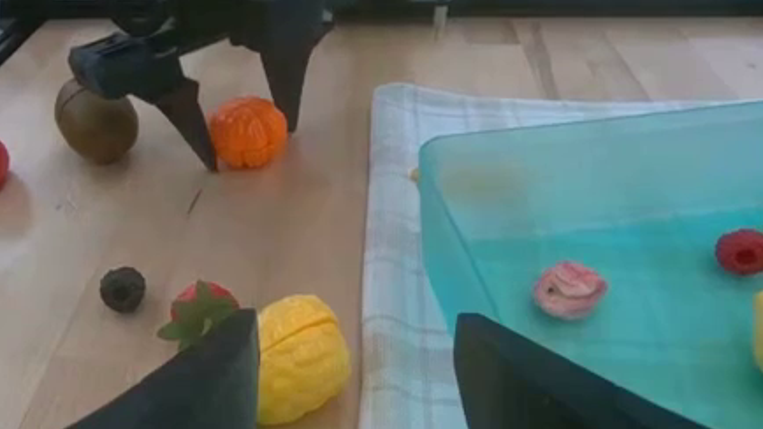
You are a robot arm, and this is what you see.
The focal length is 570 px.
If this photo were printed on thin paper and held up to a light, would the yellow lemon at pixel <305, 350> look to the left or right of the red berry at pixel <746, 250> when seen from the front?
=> left
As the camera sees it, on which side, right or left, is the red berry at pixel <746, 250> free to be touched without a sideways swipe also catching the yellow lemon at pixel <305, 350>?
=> right
